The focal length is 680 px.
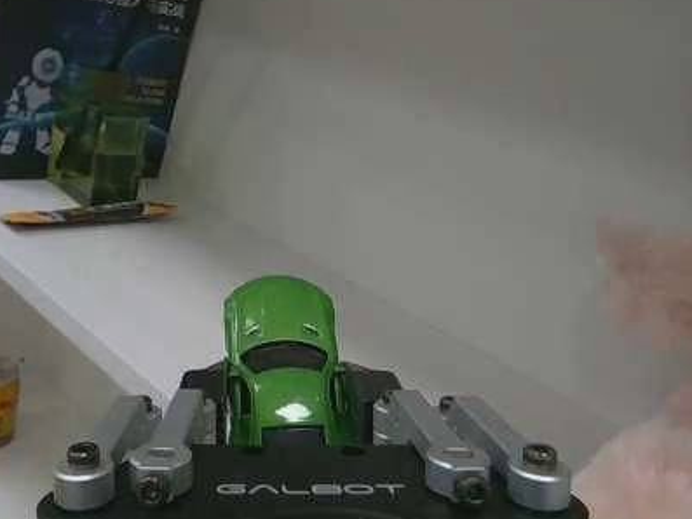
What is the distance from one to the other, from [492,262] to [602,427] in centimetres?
12.6

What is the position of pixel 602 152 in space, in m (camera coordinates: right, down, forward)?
(0.159, -0.068, 0.448)

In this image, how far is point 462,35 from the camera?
49.1 cm

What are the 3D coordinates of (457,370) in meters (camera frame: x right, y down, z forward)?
(0.074, 0.074, 0.478)

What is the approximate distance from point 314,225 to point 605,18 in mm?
272

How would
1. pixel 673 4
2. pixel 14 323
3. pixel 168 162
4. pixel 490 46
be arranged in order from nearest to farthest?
pixel 673 4, pixel 490 46, pixel 168 162, pixel 14 323

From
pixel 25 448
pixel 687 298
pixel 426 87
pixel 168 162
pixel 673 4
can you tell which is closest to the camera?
pixel 687 298

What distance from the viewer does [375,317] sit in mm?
519

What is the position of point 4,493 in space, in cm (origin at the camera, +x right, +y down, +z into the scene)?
(-36.5, 25.3, 69.8)

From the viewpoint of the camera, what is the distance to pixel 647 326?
0.34 meters

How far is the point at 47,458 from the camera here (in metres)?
0.76

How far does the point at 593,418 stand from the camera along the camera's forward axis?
0.46 metres

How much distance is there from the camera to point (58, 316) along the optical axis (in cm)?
40.9

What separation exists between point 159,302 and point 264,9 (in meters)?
0.30

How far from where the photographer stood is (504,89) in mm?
479

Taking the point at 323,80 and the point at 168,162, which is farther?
the point at 168,162

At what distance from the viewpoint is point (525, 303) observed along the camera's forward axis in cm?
49.0

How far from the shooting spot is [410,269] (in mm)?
542

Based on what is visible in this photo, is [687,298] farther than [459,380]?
No

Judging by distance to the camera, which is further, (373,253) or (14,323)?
(14,323)

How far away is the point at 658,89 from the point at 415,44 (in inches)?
6.67

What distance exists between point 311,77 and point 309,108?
0.03m

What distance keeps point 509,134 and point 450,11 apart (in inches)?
3.95
